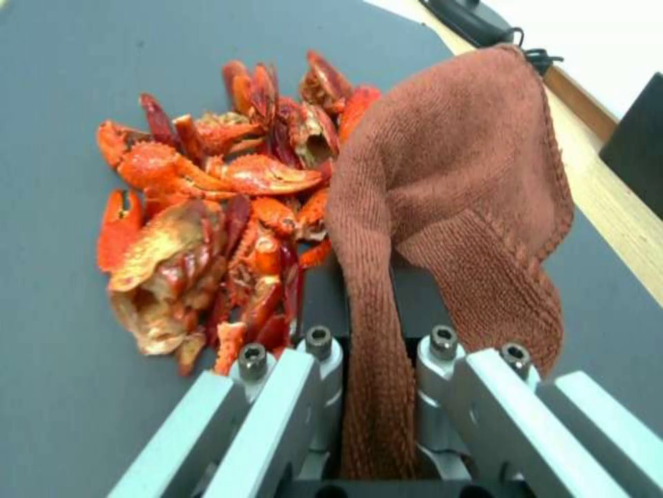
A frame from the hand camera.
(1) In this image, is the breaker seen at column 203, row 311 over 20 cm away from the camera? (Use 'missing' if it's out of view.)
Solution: missing
